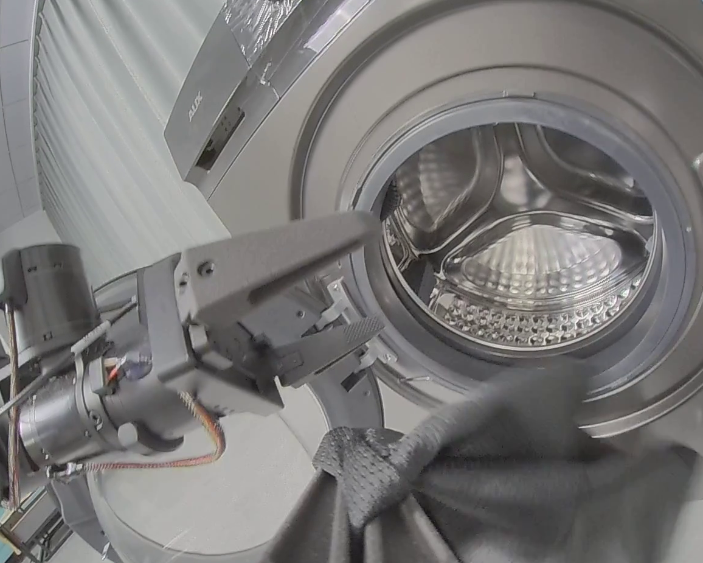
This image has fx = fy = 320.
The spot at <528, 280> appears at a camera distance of 0.53 metres.
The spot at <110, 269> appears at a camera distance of 2.40 metres.
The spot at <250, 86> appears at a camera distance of 0.26 metres.
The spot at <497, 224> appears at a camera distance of 0.53 metres.
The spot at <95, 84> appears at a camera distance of 1.17 metres.
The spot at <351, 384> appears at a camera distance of 0.37 metres.
